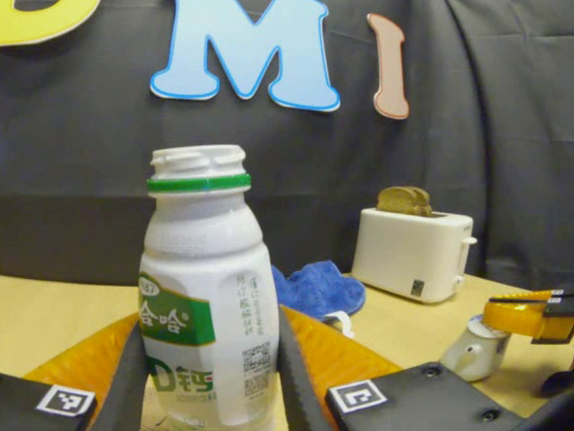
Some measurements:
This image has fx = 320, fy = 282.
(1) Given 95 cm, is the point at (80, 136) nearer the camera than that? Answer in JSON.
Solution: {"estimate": true}
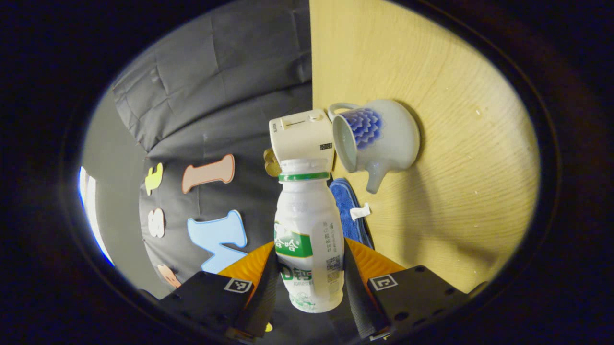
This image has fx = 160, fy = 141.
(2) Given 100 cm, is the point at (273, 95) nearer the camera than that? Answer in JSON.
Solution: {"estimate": true}
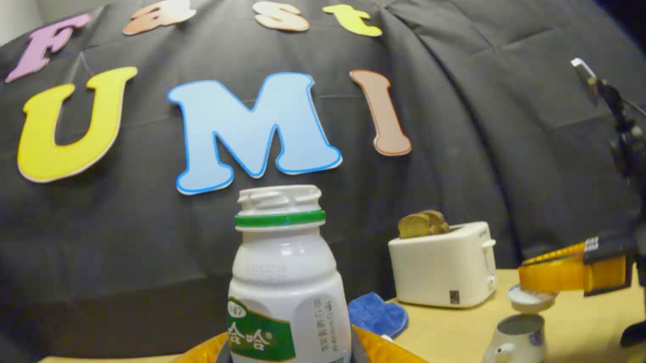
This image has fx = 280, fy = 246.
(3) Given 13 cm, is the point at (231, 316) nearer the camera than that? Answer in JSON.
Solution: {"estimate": true}
